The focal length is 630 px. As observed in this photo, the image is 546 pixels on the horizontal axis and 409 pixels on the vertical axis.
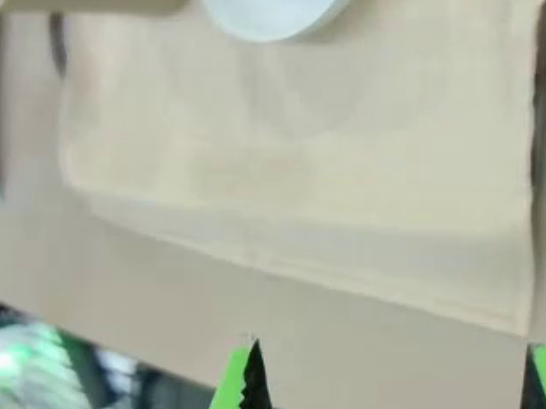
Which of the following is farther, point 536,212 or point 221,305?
point 221,305

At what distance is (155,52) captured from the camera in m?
0.530

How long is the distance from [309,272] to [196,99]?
0.167 m

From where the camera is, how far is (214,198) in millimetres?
518

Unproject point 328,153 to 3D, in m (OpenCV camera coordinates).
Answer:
(0.038, -0.036, 0.441)

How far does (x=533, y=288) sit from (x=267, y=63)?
0.245 meters

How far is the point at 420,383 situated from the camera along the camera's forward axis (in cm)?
42.7

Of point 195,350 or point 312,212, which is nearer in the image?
point 312,212

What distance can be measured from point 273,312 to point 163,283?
0.439 feet

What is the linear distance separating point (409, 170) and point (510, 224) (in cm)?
7.5

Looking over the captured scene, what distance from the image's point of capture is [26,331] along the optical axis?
933mm

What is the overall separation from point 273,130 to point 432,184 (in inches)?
5.28

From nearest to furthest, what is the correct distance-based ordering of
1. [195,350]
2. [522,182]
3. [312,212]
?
[522,182] → [312,212] → [195,350]

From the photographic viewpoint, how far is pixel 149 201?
1.867 feet

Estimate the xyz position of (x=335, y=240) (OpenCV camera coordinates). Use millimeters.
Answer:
(44, 25, 450)

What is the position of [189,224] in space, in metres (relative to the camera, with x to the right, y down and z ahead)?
(-0.073, 0.017, 0.547)

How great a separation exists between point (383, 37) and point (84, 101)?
32.5 centimetres

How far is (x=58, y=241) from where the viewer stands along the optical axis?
0.706m

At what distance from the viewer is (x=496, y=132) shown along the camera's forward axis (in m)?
0.358

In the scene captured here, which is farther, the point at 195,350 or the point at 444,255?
the point at 195,350

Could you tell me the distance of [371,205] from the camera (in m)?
0.425

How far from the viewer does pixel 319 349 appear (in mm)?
480

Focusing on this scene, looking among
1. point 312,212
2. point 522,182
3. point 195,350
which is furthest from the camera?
point 195,350
